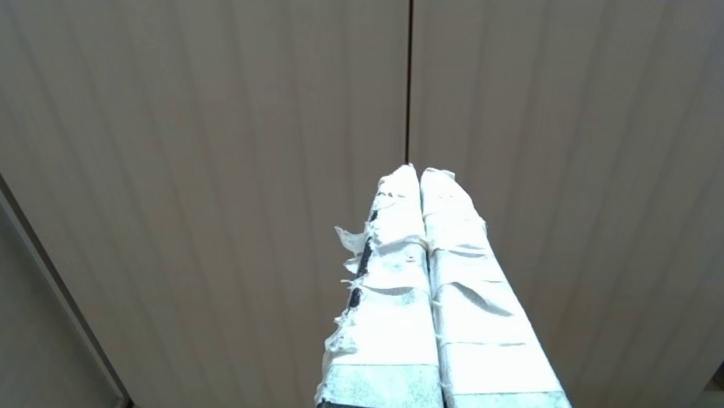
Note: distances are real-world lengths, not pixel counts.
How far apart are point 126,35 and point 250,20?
0.338ft

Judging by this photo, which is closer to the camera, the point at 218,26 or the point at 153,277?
the point at 218,26

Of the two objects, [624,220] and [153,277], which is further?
[153,277]

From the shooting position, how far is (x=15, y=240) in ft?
1.931

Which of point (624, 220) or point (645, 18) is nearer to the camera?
point (645, 18)

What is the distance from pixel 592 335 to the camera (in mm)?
613

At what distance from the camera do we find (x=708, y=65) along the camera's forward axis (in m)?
0.399

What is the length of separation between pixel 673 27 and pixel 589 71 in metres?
0.066

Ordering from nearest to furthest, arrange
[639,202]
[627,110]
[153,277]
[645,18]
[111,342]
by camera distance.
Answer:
[645,18] < [627,110] < [639,202] < [153,277] < [111,342]

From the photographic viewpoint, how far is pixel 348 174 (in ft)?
1.592

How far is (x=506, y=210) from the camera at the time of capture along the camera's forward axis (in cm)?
50.3

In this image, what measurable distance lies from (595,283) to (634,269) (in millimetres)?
43

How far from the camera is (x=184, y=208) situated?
0.520 meters

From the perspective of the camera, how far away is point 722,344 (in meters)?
0.610

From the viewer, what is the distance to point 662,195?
0.479 m

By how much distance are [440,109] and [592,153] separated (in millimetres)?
148

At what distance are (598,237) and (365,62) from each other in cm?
30.0

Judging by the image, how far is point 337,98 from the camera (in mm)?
438

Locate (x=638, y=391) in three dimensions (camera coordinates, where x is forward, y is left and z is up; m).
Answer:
(0.683, -0.384, -0.260)

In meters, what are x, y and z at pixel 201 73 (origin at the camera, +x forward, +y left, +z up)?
(0.430, 0.134, 0.109)

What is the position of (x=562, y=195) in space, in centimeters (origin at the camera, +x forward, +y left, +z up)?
(48.6, -19.5, 0.8)

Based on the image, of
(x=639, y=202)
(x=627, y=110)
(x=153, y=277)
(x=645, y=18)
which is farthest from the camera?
(x=153, y=277)

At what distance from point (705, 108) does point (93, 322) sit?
706 mm
